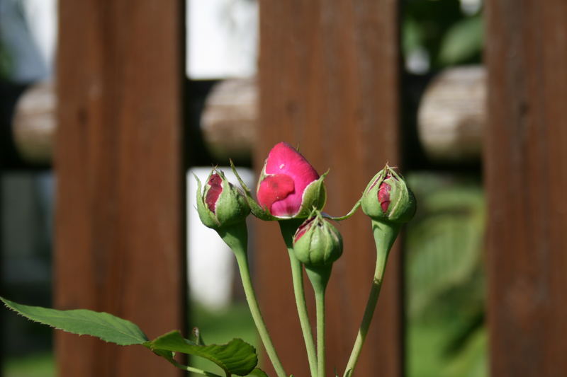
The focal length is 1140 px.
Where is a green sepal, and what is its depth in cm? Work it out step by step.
Position in the image: (251, 199)
Edges: (230, 160), (267, 221)
Span in the image = √((267 - 230)² + (221 - 160)²) = 71 px
Actual span ≈ 2.5 cm
Distance from the camera = focal length · actual span / span in the image = 1140 · 2.5 / 71 = 40.1 cm
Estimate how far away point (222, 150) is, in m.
1.01
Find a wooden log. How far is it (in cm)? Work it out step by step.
Position in the image: (240, 119)
Edges: (13, 126), (485, 115)
Span in the image = √((485 - 13)² + (126 - 115)²) = 472 px
Actual span ≈ 40.8 cm
Distance from the camera = focal length · actual span / span in the image = 1140 · 40.8 / 472 = 98.5 cm
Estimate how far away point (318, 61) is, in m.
0.95
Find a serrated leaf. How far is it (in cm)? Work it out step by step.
Position in the image: (216, 354)
Edges: (145, 342), (257, 362)
Span in the image = √((257 - 145)² + (362 - 342)²) = 114 px
Actual span ≈ 3.9 cm
Distance from the camera = focal length · actual span / span in the image = 1140 · 3.9 / 114 = 39.0 cm
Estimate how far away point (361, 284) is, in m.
0.94
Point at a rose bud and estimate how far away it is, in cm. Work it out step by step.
Position in the image: (289, 184)
Edges: (274, 146), (302, 217)
Span in the image = √((302 - 274)² + (217 - 146)²) = 76 px
Actual span ≈ 2.6 cm
Distance from the camera = focal length · actual span / span in the image = 1140 · 2.6 / 76 = 39.0 cm
